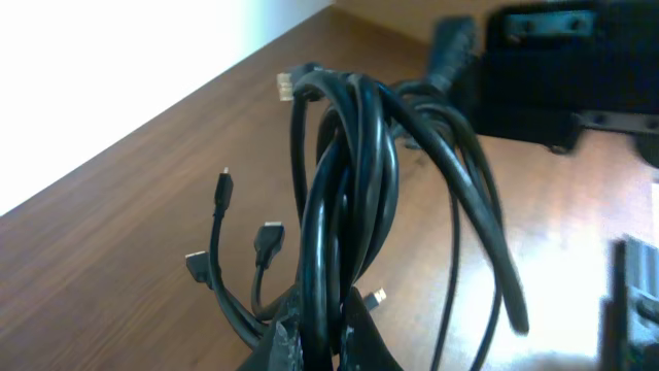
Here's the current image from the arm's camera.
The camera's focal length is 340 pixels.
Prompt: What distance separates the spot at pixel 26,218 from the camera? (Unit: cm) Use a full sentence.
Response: The depth at the spot at pixel 26,218 is 43.0 cm.

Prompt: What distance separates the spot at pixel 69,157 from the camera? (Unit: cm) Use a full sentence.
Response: The depth at the spot at pixel 69,157 is 47.1 cm.

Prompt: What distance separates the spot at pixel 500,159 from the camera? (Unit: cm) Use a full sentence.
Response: The depth at the spot at pixel 500,159 is 60.1 cm.

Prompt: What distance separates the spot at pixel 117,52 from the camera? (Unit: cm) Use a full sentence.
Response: The depth at the spot at pixel 117,52 is 46.2 cm.

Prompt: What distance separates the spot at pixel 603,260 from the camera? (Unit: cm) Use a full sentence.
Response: The depth at the spot at pixel 603,260 is 49.3 cm.

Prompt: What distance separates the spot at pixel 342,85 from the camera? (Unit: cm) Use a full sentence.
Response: The depth at the spot at pixel 342,85 is 8.9 cm.

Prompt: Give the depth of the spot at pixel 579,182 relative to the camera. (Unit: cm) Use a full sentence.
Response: The camera is separated from the spot at pixel 579,182 by 58.7 cm.

